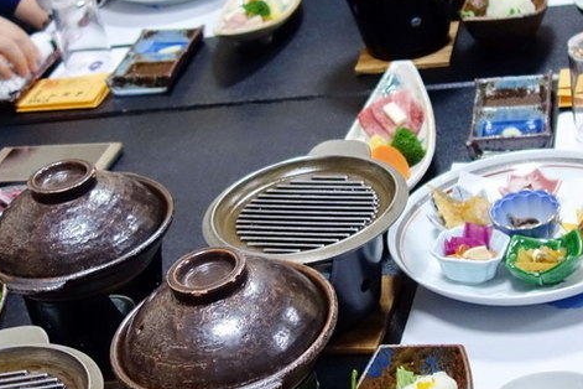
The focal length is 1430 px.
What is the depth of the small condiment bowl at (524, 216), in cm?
166.2
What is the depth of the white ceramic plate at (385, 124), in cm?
194.0
